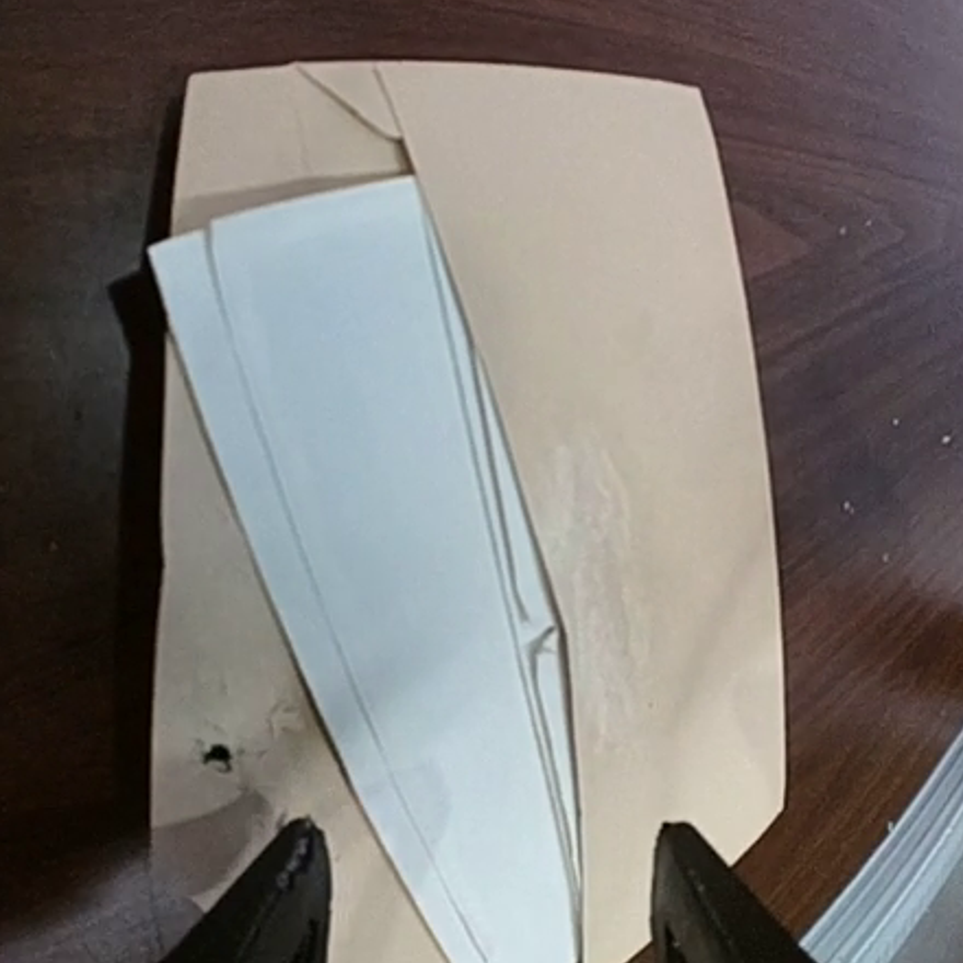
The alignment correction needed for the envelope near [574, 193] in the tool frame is 16 mm right and 81 mm up.
